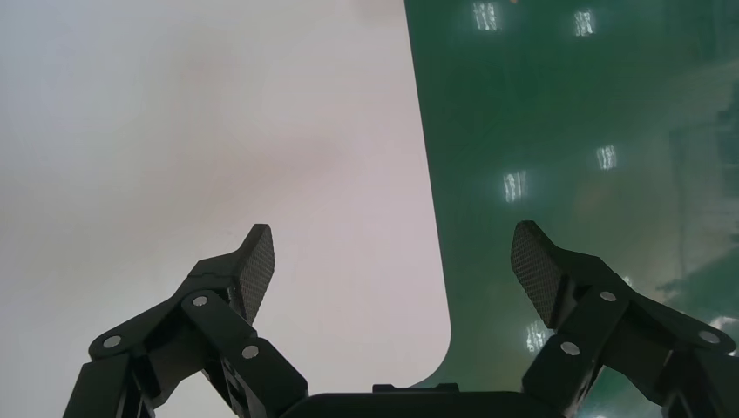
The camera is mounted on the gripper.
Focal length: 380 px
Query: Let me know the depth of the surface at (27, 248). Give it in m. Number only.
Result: 0.243
